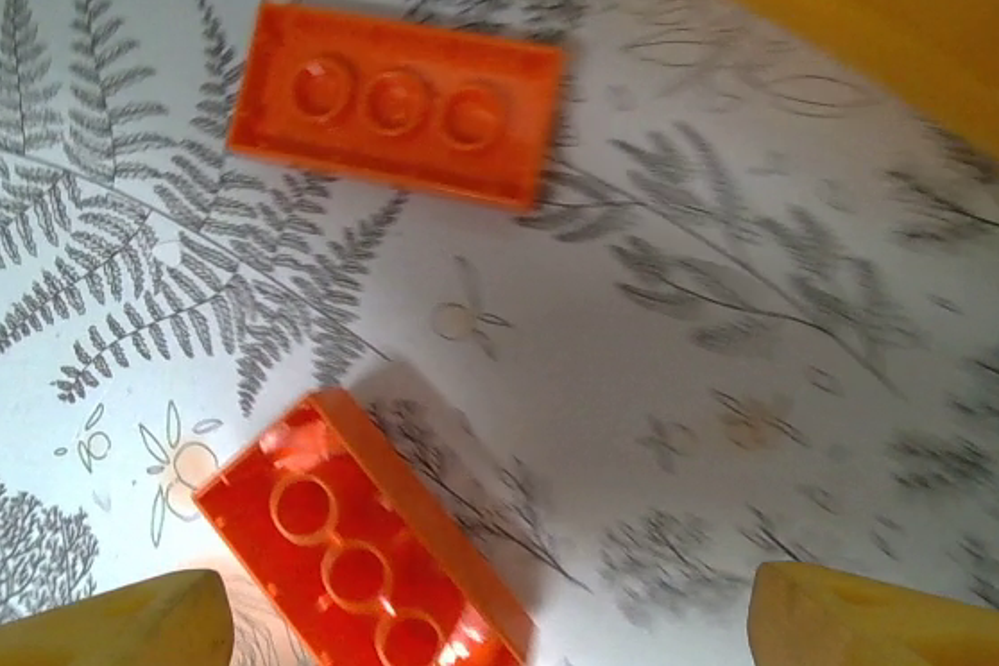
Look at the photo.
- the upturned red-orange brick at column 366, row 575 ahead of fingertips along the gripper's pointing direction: 0.030m.
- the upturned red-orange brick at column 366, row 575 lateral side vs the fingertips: Left.
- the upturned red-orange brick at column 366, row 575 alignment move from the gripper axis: 0.023m to the left, 0.025m down.
